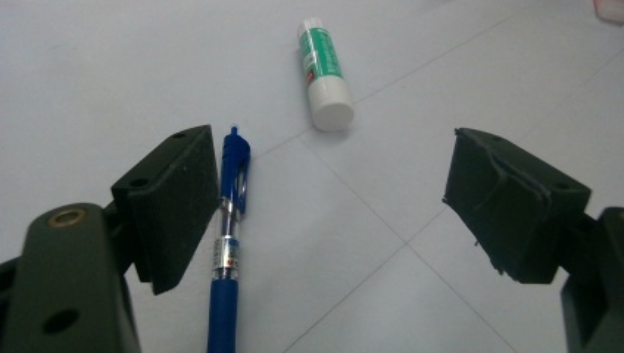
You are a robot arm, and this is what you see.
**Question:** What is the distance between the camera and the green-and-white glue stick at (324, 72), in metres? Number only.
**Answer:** 0.203

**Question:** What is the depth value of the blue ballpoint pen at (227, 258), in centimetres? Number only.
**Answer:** 14.5

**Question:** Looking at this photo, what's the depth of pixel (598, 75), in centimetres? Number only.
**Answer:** 26.3

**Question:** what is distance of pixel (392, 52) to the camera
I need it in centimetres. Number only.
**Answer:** 26.3

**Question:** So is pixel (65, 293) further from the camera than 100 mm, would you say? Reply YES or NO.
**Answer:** NO.

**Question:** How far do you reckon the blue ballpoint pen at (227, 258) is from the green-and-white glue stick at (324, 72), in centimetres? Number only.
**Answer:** 12.7

